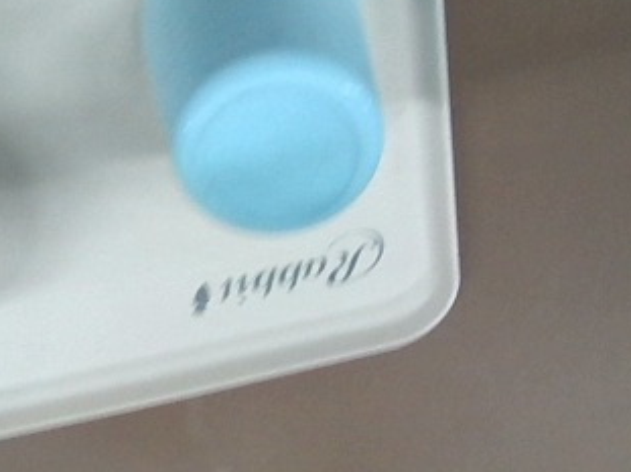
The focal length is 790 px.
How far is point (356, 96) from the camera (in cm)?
19.8
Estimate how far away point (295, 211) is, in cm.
21.3
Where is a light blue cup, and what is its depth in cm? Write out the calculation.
Pixel: (250, 15)
Opposite edges: (157, 95), (366, 52)
Size in pixels = sqrt((366 - 157)**2 + (95 - 52)**2) = 213 px
Physical size ~ 5.7 cm
Distance = focal length * physical size / size in pixels = 790 * 5.7 / 213 = 21.1 cm
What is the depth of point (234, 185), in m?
0.206
